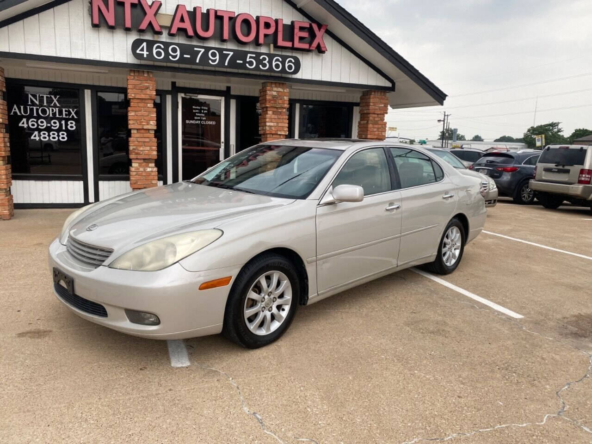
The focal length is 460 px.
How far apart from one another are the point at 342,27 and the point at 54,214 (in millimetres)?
6669

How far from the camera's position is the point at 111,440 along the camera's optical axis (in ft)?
8.13

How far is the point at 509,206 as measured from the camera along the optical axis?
42.3ft

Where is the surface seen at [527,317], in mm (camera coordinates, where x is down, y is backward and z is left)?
(915, -4469, -2227)

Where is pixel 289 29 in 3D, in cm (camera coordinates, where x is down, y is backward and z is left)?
(-378, -912, 13)

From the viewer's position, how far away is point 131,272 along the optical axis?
300 cm

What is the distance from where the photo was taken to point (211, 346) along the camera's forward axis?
3.58 meters

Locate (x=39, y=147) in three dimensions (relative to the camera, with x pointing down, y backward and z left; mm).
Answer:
(-1511, -9453, 5220)

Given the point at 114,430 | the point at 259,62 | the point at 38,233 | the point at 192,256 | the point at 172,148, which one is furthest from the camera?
the point at 172,148

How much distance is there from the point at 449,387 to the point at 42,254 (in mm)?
5166

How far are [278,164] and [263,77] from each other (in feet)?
17.6

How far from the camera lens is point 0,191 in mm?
8148

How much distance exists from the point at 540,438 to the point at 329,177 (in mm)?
2414

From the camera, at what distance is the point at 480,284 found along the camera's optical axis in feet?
17.7

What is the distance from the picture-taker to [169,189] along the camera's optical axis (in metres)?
4.52

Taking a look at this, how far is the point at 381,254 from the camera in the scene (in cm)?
447

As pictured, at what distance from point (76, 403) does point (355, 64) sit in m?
8.82

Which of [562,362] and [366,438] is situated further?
[562,362]

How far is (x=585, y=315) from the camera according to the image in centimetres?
459

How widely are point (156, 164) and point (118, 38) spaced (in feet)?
10.00

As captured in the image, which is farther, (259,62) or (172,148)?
(172,148)

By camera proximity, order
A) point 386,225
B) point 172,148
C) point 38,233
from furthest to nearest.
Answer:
point 172,148, point 38,233, point 386,225
